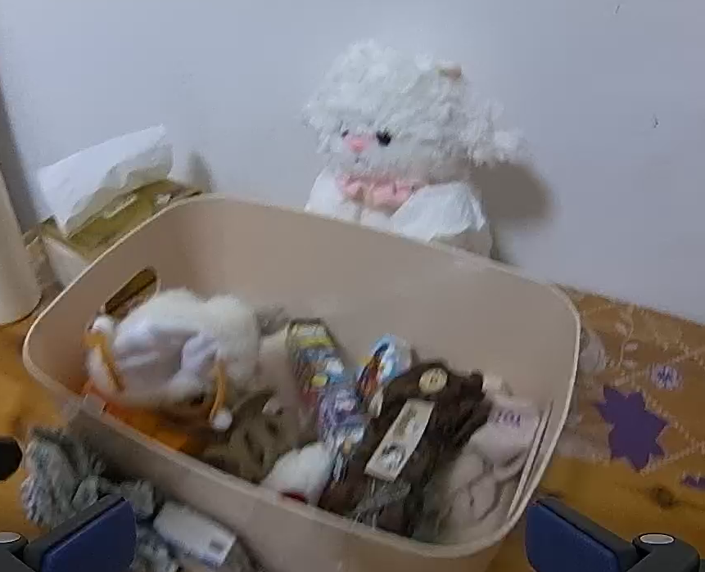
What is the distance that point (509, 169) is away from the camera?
49.9 centimetres

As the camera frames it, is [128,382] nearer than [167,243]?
Yes

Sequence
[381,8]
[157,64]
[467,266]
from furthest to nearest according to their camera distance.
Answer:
[157,64]
[381,8]
[467,266]

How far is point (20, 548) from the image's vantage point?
0.080 metres

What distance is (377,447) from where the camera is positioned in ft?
1.016

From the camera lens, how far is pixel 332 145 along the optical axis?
433 millimetres

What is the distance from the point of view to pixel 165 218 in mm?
419

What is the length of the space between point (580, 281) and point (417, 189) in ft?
0.684

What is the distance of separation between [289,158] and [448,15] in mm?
205

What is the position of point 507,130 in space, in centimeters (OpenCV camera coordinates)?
(10.9, -11.2, 41.5)

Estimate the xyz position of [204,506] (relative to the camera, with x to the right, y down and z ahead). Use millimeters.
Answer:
(-73, 108, 281)

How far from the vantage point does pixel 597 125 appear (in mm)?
452

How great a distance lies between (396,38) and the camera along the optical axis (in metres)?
0.468

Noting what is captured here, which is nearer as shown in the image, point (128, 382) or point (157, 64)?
point (128, 382)

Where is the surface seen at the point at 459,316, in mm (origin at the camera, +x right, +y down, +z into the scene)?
(72, 20, 408)

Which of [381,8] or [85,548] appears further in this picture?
[381,8]

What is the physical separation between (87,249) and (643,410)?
46.9cm

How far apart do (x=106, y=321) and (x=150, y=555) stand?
0.427ft

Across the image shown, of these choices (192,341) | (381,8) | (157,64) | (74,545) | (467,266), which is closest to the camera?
(74,545)

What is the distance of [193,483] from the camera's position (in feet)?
0.868

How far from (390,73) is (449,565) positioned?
303 millimetres

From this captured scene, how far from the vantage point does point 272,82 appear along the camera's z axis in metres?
0.523

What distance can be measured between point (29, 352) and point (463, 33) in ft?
1.258
